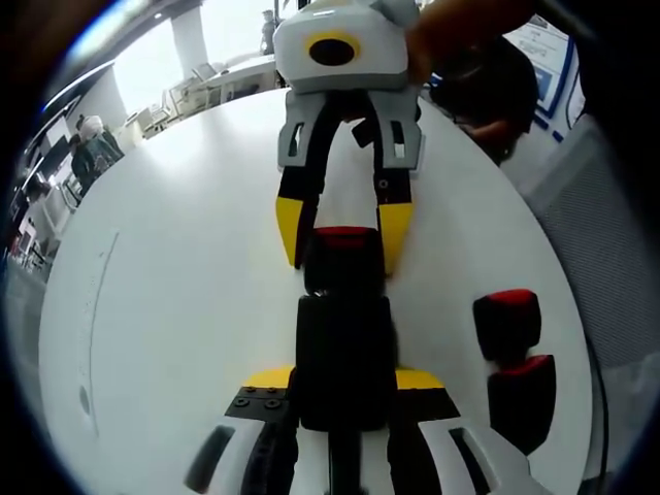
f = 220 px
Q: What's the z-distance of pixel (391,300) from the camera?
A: 14.8 centimetres
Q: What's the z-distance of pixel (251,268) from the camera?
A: 16.3 centimetres
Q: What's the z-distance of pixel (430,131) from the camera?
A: 27.1 centimetres
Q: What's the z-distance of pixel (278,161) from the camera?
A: 13.9 centimetres
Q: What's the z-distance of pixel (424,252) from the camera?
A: 16.6 centimetres
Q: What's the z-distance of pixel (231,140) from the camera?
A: 27.3 centimetres
